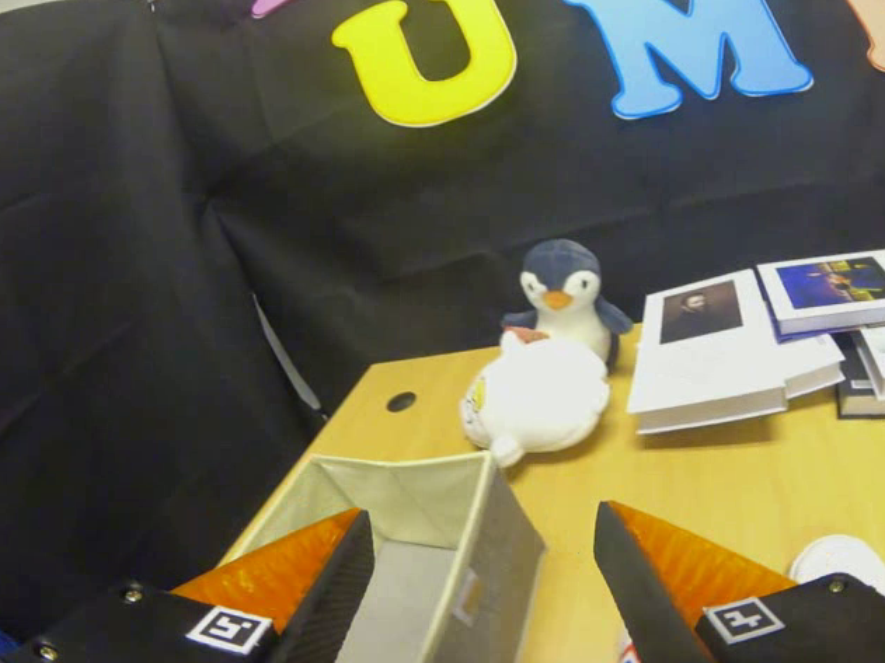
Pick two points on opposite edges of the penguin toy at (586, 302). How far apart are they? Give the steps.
True size ≈ 16.7 cm
Edges: (520, 275), (633, 322)
Size in the image = √((633 − 520)² + (322 − 275)²) = 122 px
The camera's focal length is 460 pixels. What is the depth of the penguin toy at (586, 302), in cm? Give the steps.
Depth = focal length × true size ÷ size in the image = 460 × 16.7 ÷ 122 = 63.0 cm
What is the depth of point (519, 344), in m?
0.58
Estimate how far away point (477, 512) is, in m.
0.28
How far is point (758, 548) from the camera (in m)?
0.31
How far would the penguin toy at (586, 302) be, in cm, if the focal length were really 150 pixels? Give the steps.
Depth = focal length × true size ÷ size in the image = 150 × 16.7 ÷ 122 = 20.5 cm
